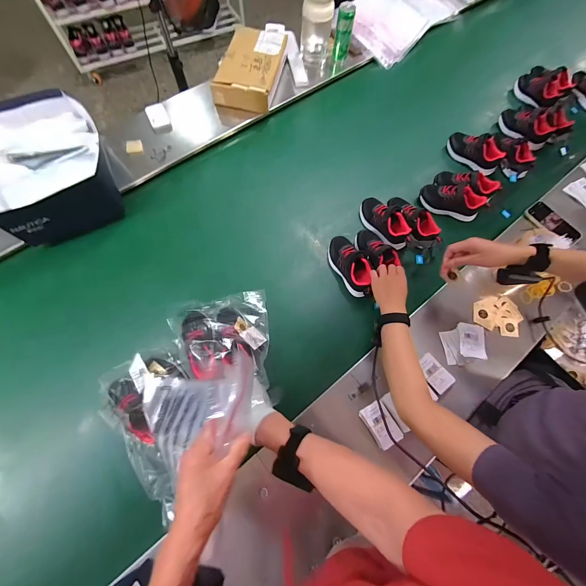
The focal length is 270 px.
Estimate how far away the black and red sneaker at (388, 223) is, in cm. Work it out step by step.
Opposite edges: (361, 203), (407, 238)
Actual size across the view: about 16.3 cm
Apparent size = sqrt((407 - 361)^2 + (238 - 203)^2) = 58 px
Distance = focal length * actual size / apparent size = 270 * 16.3 / 58 = 75.9 cm
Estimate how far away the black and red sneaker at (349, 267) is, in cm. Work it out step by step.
Opposite edges: (331, 240), (369, 292)
Actual size across the view: about 17.1 cm
Apparent size = sqrt((369 - 331)^2 + (292 - 240)^2) = 64 px
Distance = focal length * actual size / apparent size = 270 * 17.1 / 64 = 72.1 cm
